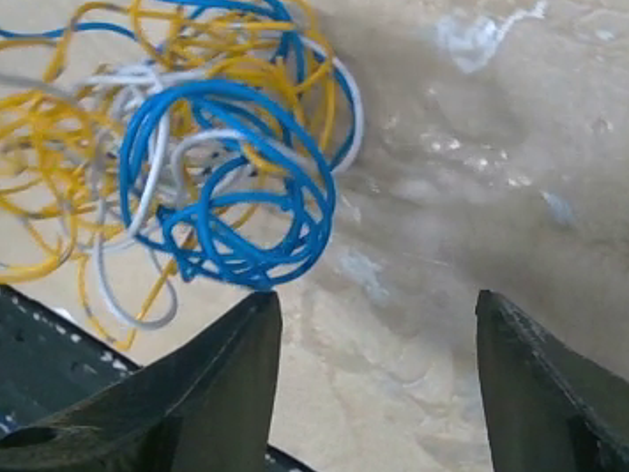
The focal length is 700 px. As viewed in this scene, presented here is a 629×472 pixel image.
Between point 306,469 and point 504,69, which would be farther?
point 306,469

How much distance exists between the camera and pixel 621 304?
0.157m

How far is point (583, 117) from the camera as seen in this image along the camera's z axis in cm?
15.4

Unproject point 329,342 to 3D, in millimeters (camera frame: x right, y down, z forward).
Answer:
(5, 32, 210)

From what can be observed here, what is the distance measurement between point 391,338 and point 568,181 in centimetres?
6.8

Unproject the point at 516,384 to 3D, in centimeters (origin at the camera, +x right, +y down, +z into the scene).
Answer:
(3.0, 2.2, 10.0)

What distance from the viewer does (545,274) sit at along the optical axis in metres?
0.167

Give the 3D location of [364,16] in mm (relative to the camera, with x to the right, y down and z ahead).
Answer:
(13, -57, 181)

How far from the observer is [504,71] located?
16.2 cm

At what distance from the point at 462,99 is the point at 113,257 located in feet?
0.486

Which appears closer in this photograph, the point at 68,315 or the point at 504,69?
the point at 504,69

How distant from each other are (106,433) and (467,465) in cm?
13.9

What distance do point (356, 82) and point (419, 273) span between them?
0.054 m

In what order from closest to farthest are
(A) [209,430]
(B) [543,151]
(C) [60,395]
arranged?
(A) [209,430]
(B) [543,151]
(C) [60,395]

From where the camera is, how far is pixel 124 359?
26.9 cm

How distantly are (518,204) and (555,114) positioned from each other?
0.078 feet

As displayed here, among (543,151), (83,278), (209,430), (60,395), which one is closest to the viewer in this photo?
(209,430)

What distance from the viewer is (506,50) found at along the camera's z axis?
161 millimetres

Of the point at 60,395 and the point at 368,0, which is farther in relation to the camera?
the point at 60,395

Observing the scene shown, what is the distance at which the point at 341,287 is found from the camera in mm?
203

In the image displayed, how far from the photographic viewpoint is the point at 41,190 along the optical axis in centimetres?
27.5

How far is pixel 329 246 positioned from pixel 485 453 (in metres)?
0.072

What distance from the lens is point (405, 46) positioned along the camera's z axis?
176 millimetres
